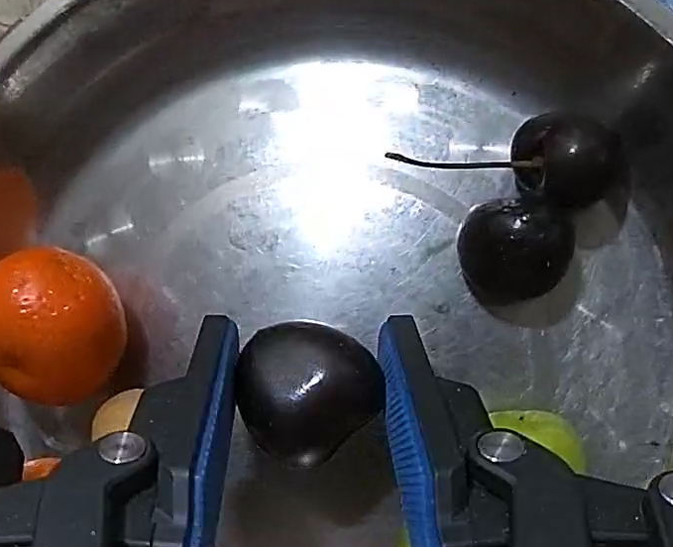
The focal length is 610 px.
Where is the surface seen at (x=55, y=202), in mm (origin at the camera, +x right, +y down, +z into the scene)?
(-80, -18, 159)

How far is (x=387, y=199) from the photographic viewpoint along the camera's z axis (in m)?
0.152

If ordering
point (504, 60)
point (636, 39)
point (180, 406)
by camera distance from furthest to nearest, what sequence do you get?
point (504, 60) > point (636, 39) > point (180, 406)

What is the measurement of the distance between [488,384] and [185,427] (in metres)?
0.080

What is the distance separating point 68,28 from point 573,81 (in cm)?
13.0

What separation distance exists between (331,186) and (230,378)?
6.3 cm

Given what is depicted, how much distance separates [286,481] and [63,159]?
0.106 metres

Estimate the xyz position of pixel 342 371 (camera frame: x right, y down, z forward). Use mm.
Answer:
(1, 18, 112)

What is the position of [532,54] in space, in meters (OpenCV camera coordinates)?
(0.049, -0.052, 0.138)

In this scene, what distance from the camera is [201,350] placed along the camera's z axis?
10.9 cm

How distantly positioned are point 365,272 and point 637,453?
0.276 feet

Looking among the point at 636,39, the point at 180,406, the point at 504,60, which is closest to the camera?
the point at 180,406

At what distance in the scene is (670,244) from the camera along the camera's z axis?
134 mm

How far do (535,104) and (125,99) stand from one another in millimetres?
110

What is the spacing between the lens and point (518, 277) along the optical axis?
5.09 inches

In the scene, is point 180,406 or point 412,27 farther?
point 412,27

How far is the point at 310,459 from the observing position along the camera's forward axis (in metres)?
0.115

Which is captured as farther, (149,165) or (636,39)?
(149,165)

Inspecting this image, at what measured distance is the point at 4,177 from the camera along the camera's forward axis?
149mm

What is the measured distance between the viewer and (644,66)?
0.121 metres

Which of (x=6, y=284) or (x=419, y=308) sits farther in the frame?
(x=419, y=308)

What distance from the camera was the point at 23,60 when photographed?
137 millimetres

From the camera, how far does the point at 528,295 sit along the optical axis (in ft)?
0.438
